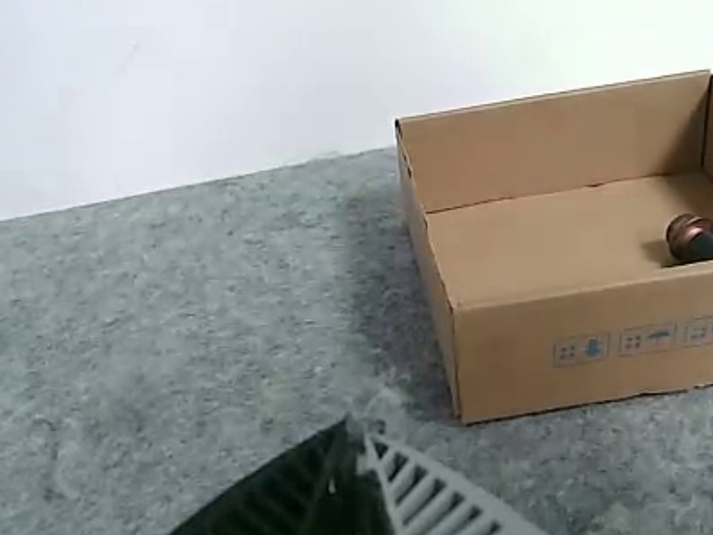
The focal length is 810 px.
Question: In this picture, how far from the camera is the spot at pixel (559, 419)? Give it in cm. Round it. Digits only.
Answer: 27

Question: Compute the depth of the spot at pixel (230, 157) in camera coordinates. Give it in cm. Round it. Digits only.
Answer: 45

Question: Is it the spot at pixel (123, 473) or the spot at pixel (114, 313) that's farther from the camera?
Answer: spot at pixel (114, 313)

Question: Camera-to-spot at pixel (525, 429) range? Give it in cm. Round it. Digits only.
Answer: 27

